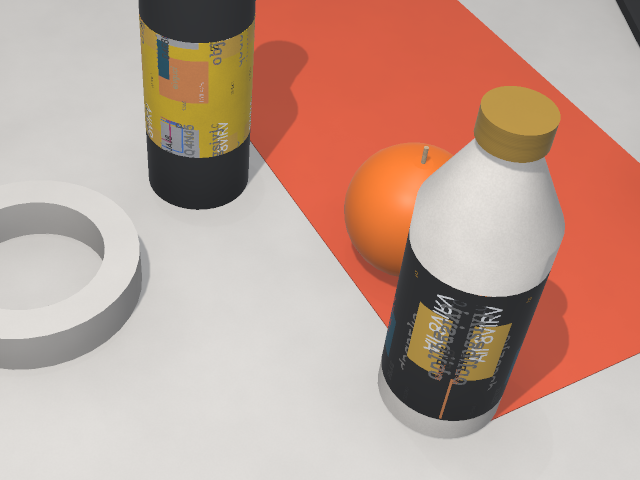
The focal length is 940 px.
Q: Along the viewing direction, how far away is the point at <104, 334> (millimeters)?
A: 472
Q: Looking at this photo, what's the depth of the bottle at <474, 269> (millimeters)?
A: 369
Q: i need the depth for the point at <315, 290>
(Unit: millimeters)
A: 513
Q: Which is nearer to us in this shot, the point at <346, 309> or the point at <514, 317>?
A: point at <514, 317>
Q: How far is the point at <72, 359> from me, looking through this camera (millimeters)?
A: 467
